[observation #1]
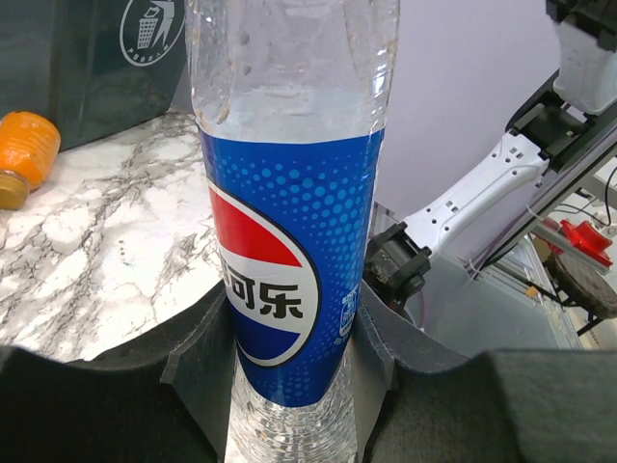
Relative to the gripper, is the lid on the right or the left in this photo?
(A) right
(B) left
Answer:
(B) left
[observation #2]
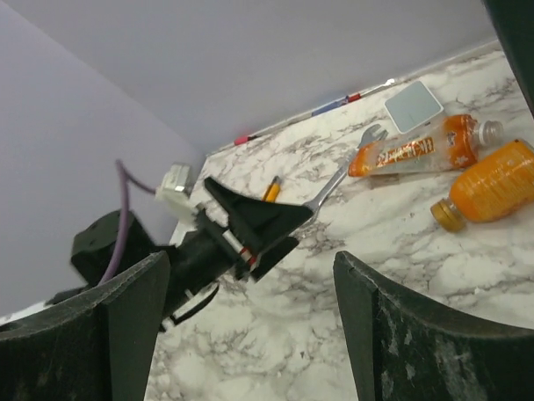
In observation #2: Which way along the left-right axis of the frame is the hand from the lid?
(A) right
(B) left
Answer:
(B) left
